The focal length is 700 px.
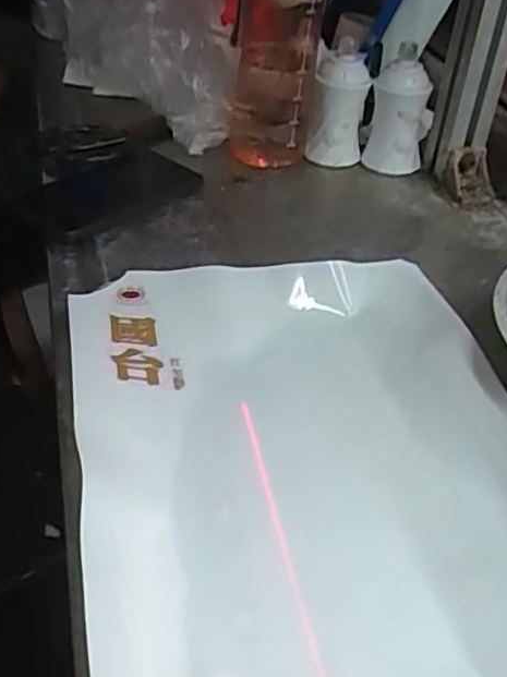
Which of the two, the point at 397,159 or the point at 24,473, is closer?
the point at 24,473

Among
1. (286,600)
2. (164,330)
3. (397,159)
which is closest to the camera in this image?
(286,600)

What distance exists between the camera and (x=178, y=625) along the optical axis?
0.32 meters

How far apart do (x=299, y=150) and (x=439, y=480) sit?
0.41 meters

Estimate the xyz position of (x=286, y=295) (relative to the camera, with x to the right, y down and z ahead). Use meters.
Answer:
(0.024, -0.031, 0.510)

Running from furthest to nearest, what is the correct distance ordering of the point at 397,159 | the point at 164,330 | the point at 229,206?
1. the point at 397,159
2. the point at 229,206
3. the point at 164,330

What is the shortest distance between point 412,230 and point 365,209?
0.05 m

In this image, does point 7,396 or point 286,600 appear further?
point 7,396

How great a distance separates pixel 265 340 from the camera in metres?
0.48

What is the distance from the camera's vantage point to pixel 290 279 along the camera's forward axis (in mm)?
515

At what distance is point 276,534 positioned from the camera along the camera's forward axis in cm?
38.1

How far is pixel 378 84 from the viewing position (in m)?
0.68

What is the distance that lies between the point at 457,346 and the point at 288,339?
11.4 cm

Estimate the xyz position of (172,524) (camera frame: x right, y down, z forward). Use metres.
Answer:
(-0.041, 0.095, 0.365)

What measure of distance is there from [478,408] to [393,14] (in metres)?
0.61

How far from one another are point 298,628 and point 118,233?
354 mm

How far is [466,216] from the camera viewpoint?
660 mm

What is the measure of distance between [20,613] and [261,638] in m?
0.26

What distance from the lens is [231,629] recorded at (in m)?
0.33

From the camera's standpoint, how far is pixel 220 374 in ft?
1.52

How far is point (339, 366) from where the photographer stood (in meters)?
0.47

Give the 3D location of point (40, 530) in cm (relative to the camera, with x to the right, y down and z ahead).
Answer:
(-16.6, 14.9, 55.4)

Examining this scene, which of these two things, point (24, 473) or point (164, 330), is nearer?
point (164, 330)
